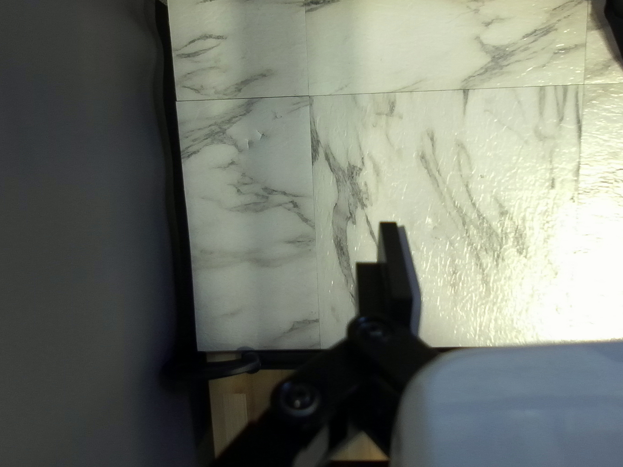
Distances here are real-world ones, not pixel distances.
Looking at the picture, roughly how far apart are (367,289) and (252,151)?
459 millimetres

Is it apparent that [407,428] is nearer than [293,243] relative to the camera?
Yes

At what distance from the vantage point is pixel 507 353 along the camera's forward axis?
7.9 centimetres

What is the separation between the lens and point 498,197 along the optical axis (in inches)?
21.38

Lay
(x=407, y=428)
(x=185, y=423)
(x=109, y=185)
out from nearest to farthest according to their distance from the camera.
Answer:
(x=407, y=428) → (x=109, y=185) → (x=185, y=423)

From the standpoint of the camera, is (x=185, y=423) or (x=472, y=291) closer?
(x=472, y=291)

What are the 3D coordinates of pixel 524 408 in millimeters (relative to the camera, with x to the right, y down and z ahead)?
(32, 26, 69)

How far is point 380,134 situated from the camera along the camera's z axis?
54.7 cm

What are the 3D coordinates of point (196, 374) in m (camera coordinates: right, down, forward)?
(-0.137, 0.169, 0.574)

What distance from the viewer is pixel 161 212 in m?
0.573

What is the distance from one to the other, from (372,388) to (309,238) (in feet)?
1.547

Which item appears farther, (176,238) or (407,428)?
(176,238)

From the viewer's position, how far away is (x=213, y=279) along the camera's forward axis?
1.948 ft

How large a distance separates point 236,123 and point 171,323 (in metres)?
0.255

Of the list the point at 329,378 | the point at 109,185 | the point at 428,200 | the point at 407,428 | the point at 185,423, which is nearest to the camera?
the point at 407,428

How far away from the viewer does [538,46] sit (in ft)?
1.686

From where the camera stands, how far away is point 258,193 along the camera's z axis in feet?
1.877

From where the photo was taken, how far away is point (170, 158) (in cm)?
57.4

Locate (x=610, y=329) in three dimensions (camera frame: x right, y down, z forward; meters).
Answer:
(0.361, 0.116, 0.551)

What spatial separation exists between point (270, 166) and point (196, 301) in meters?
0.192

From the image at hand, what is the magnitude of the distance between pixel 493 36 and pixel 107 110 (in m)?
0.409

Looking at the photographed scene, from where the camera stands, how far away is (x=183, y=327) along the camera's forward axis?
0.606m

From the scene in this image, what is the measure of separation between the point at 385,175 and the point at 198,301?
0.276m
